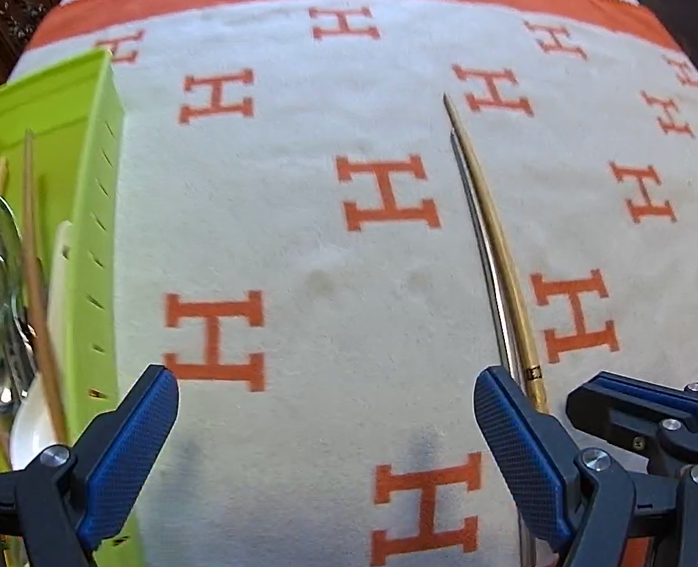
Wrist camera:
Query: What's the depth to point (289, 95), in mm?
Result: 229 mm
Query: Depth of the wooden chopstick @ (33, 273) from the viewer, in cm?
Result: 14.6 cm
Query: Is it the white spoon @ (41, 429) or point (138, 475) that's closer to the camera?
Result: point (138, 475)
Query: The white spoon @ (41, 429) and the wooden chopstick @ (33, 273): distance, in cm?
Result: 6.9 cm
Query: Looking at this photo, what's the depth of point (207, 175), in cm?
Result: 20.7 cm
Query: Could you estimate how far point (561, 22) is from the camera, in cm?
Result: 28.2 cm
